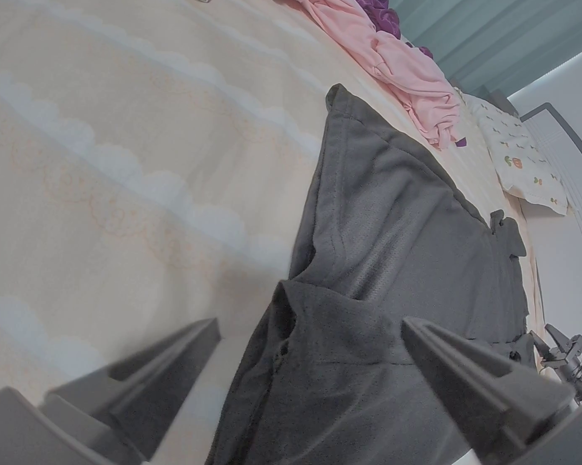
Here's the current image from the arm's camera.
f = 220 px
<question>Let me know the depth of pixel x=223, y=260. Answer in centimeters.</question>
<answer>9.2 centimeters</answer>
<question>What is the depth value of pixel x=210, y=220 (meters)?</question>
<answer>0.094 meters</answer>
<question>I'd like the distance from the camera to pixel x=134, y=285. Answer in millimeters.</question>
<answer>73 millimeters</answer>
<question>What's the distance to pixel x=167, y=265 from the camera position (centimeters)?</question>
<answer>8.1 centimeters</answer>
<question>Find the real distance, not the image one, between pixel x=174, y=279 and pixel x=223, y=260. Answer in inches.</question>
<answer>0.8 inches</answer>
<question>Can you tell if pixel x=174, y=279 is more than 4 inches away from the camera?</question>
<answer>no</answer>
